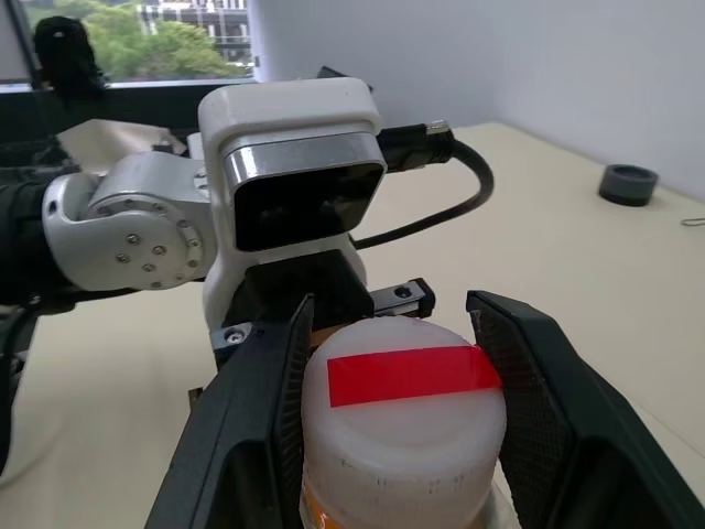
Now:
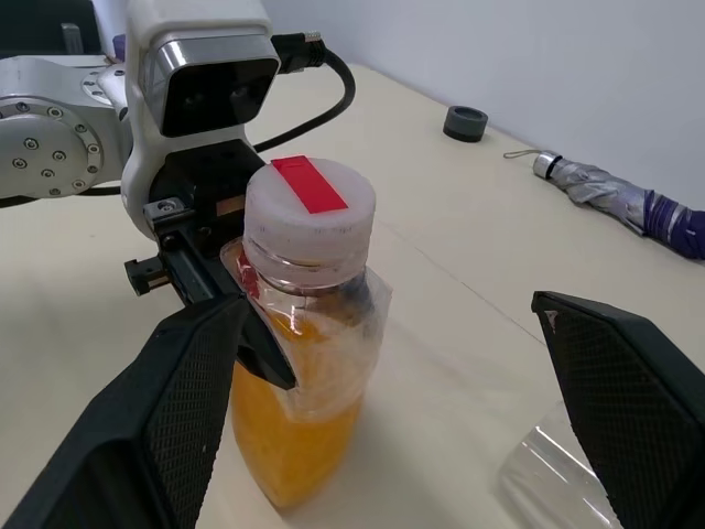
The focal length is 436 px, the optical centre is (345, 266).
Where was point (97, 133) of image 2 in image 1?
[199, 228]
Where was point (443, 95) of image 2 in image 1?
[599, 152]
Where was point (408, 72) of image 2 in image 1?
[554, 129]
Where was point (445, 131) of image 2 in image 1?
[601, 194]
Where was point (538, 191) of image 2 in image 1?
out of view
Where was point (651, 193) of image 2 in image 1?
out of view
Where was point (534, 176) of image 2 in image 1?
out of view
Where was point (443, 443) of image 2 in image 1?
out of view
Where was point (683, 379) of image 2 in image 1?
on the gripper
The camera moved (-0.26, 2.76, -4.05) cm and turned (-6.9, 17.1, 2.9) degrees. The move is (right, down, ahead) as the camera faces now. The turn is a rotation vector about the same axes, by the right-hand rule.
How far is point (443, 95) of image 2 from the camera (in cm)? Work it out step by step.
In image 1: (599, 152)
Lens distortion: small
Without the rotation = (599, 152) rotated by (6.9, -17.1, -2.9) degrees = (446, 101)
Disparity in y = 101 − 95 = 6 px, too small to triangulate
Estimated depth ≈ 75.3 cm
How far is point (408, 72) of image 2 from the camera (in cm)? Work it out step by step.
In image 1: (554, 129)
Lens distortion: small
Without the rotation = (554, 129) rotated by (6.9, -17.1, -2.9) degrees = (408, 77)
Disparity in y = 77 − 72 = 5 px, too small to triangulate
Estimated depth ≈ 79.0 cm
